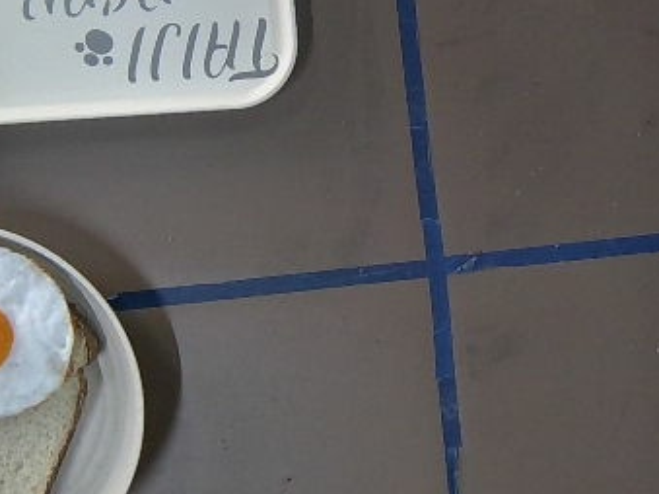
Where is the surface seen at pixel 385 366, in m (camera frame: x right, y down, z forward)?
(0.031, 0.066, 0.502)

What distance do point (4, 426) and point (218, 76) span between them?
0.723 feet

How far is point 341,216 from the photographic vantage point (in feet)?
1.625

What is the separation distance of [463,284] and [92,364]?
0.681 ft

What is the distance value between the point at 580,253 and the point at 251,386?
195 millimetres

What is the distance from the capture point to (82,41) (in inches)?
19.51

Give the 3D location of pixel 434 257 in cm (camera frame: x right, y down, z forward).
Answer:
(5.8, 0.6, 49.3)

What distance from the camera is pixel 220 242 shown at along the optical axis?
1.650 ft

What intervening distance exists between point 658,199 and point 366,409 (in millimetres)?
198

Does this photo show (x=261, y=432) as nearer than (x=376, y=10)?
No

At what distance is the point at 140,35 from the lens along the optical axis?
49.3cm

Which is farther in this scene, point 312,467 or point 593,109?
point 312,467

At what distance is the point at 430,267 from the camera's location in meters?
0.494

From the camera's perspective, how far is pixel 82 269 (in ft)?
1.682

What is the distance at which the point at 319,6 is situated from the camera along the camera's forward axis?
484 millimetres

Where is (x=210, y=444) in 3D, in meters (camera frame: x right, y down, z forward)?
(-0.065, 0.109, 0.516)

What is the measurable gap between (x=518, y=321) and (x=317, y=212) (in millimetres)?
125

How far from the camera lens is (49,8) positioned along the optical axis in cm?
49.5

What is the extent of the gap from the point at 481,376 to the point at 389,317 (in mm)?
60

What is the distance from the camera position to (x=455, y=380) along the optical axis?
1.638 ft
